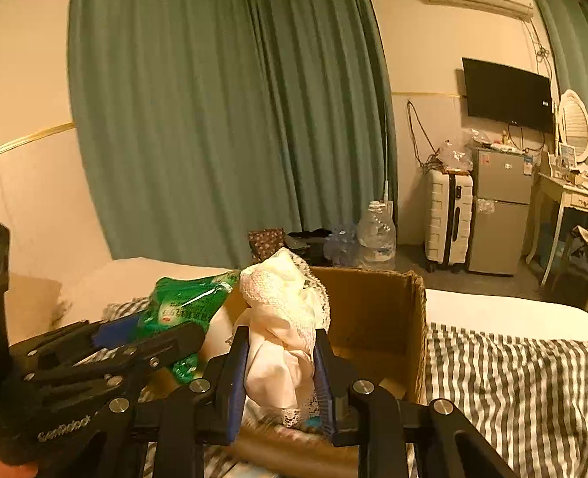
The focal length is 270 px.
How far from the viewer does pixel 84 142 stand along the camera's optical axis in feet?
2.346

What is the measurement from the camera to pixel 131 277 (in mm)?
719

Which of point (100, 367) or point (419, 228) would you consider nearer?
point (100, 367)

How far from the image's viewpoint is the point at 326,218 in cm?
230.4

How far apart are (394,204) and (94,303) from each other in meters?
1.962

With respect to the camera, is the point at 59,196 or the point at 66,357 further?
the point at 59,196

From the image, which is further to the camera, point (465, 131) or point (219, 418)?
point (465, 131)

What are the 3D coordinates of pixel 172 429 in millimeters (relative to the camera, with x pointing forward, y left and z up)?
(50, 30, -47)

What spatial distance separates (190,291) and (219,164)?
1.408m

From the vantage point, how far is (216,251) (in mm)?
1504

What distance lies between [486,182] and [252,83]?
1.705 m

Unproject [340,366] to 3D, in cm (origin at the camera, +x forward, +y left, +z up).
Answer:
(8.5, -1.7, -4.4)

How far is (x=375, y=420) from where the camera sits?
58 mm

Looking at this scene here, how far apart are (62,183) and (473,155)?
1.993 meters

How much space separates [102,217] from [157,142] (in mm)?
440

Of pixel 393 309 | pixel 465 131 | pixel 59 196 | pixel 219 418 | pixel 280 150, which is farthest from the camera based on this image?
pixel 280 150

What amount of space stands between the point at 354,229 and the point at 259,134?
98.2 cm

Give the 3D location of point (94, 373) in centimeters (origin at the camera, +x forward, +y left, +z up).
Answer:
(7.7, 8.2, -5.3)

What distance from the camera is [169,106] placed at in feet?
3.602

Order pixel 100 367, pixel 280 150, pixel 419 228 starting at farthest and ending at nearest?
pixel 280 150 > pixel 419 228 > pixel 100 367

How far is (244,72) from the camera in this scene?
1.642 m

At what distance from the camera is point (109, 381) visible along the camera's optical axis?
0.241ft

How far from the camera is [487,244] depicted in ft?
4.493
